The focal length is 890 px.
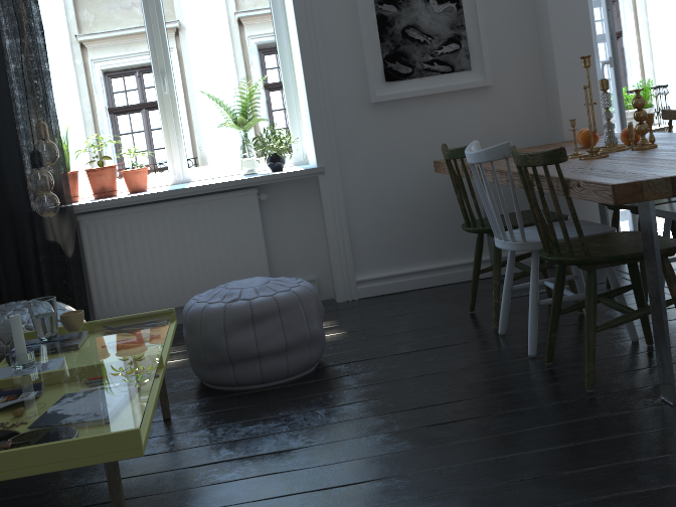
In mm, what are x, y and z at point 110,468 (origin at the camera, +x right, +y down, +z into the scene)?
(-532, 499, 2081)

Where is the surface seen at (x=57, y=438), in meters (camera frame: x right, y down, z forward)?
(-2.84, 1.87, 9.01)

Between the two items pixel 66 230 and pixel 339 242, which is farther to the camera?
pixel 339 242

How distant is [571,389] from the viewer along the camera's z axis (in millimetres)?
3083

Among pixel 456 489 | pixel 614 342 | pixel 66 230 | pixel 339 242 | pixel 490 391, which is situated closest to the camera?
pixel 456 489

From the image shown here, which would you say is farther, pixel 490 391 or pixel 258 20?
pixel 258 20

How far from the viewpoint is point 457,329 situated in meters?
4.07

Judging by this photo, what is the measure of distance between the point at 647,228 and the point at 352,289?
2409mm

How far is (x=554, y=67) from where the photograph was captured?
4804mm

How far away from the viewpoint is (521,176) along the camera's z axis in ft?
10.4

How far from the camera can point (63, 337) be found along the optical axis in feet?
29.8

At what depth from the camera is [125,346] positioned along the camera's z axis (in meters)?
8.83

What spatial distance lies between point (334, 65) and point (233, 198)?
3.03ft

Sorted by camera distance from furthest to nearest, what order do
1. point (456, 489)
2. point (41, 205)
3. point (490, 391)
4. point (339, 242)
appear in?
point (339, 242), point (490, 391), point (41, 205), point (456, 489)

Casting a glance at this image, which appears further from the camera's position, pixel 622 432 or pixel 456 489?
pixel 622 432

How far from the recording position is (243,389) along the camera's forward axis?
360 centimetres

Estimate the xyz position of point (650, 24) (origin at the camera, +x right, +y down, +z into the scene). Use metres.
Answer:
(4.74, -3.48, 13.50)

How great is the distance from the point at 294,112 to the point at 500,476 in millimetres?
3264

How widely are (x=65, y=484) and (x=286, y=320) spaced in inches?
43.0

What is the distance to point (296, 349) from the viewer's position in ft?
11.9

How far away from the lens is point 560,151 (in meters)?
2.87

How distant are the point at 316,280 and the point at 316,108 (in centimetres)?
98

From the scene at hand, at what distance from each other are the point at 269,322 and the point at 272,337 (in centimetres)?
6
